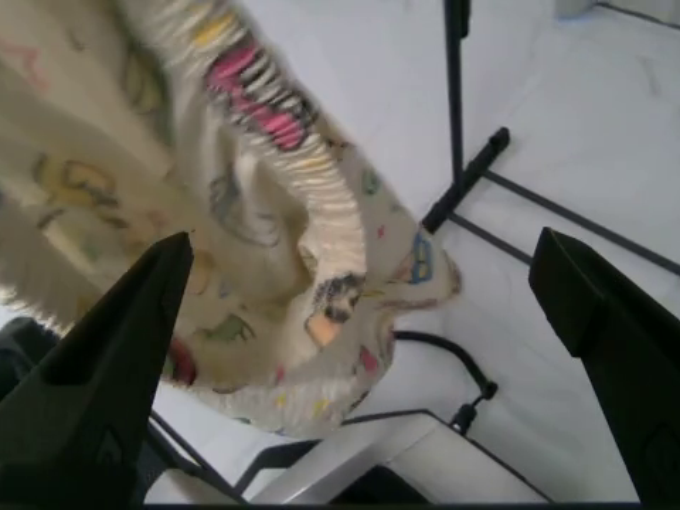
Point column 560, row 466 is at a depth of 82.6 centimeters.
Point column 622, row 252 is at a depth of 94.9 centimeters.
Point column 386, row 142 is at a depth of 122.7 centimeters.
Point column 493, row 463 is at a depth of 63.9 centimeters.
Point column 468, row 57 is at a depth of 126.9 centimeters.
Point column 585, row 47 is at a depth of 117.6 centimeters.
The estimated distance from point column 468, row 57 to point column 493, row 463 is 105.6 centimeters.
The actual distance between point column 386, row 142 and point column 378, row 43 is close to 37.0 centimeters.
